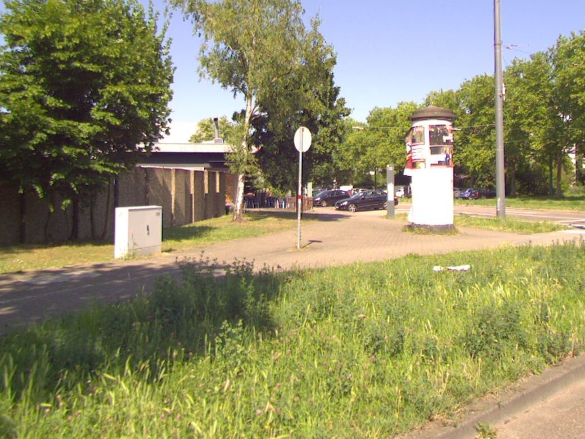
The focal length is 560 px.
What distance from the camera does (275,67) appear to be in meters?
21.3

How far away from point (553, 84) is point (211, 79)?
44.6 meters

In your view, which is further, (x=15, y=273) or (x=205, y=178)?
(x=205, y=178)

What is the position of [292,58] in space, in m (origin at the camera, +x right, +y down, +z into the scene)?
(0.01, -5.84, 20.72)

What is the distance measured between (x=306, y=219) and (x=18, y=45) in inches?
607

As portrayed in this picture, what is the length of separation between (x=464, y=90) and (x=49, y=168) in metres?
73.5

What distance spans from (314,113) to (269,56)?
539cm

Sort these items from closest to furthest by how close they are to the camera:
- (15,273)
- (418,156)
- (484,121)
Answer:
(15,273) → (418,156) → (484,121)

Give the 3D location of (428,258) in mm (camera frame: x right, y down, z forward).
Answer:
(2554, 688, 10655)

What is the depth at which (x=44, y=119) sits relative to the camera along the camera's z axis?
12221mm

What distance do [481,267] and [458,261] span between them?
2.04ft

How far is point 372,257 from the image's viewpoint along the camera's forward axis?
11708mm

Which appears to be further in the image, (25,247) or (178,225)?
(178,225)

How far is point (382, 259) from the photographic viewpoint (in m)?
10.7

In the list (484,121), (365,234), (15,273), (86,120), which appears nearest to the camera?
(15,273)

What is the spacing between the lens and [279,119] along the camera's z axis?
950 inches

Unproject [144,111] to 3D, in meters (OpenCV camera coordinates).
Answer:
(-4.19, -2.94, 15.51)

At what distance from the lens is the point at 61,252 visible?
12.7 m

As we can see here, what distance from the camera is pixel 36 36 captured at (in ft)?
39.6

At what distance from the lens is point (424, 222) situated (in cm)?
1936

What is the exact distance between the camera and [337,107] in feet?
90.3

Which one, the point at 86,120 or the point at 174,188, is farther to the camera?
the point at 174,188

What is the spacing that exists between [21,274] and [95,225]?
21.6 ft
